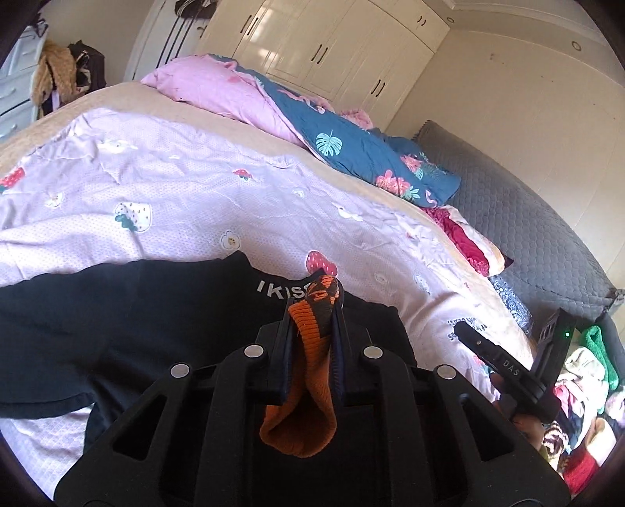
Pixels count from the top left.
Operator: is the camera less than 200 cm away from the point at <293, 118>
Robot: yes
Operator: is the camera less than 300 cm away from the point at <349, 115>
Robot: yes
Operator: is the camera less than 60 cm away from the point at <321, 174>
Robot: no
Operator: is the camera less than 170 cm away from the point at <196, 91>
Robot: yes
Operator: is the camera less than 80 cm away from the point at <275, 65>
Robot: no
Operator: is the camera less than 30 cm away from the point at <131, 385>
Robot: yes
